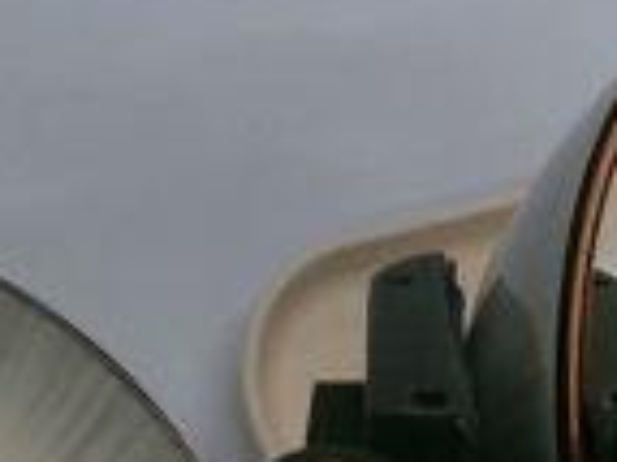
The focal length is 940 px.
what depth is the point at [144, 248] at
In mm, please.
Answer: around 207 mm
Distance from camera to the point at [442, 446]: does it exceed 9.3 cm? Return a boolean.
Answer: false
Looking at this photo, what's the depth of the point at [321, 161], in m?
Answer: around 0.231 m
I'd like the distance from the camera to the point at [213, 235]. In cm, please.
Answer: around 21.3 cm
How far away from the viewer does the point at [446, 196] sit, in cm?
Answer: around 23.5 cm
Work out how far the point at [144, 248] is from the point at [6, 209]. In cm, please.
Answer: around 2.9 cm
